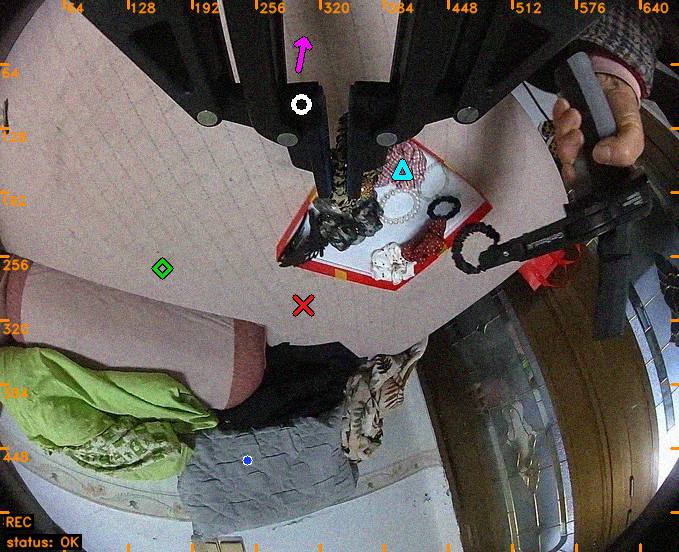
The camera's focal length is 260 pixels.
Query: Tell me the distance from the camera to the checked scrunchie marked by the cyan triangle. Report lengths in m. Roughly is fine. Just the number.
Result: 0.30
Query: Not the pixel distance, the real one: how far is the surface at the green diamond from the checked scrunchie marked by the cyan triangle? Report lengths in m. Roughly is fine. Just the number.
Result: 0.44
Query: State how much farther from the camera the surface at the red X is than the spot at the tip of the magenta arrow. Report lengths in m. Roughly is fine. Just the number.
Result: 0.39
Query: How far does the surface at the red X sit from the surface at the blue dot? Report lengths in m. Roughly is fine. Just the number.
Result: 0.48
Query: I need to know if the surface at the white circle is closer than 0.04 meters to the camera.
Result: No.
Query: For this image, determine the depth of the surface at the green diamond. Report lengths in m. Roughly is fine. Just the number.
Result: 0.40
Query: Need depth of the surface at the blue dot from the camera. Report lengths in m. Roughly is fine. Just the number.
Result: 0.52
